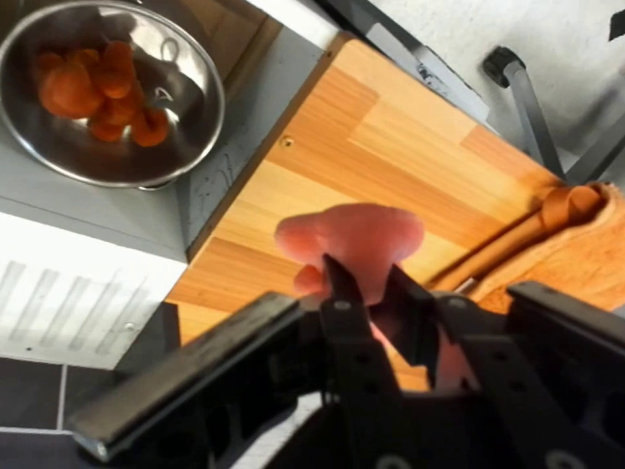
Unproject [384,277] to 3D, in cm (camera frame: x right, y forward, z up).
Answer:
(2.3, 15.3, -1.4)

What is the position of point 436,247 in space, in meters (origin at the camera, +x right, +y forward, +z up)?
(0.089, 0.350, -0.009)

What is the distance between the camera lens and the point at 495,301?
37.5 centimetres

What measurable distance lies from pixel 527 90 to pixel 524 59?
82 mm

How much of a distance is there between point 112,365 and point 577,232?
337 millimetres

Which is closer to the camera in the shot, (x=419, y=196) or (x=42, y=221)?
(x=42, y=221)

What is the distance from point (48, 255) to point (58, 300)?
0.038m

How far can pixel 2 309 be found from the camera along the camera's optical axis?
27.8 centimetres

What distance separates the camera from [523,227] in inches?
13.70

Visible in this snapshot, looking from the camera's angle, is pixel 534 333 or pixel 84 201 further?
pixel 84 201

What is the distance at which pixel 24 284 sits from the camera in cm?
27.1

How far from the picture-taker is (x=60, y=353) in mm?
315

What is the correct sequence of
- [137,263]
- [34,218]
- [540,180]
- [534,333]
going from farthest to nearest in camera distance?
[540,180], [137,263], [34,218], [534,333]

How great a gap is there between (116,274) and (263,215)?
3.83 inches

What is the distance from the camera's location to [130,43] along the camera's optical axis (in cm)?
26.7

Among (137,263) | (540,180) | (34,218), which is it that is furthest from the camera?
(540,180)

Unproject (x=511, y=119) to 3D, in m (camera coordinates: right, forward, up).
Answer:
(0.450, 1.111, 0.261)

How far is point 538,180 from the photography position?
1.098 ft

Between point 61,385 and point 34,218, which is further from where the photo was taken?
point 61,385

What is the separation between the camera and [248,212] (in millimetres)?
282

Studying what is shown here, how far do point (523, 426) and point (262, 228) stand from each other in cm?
22.6

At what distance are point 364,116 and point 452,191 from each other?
0.301 feet

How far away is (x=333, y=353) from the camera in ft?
0.324
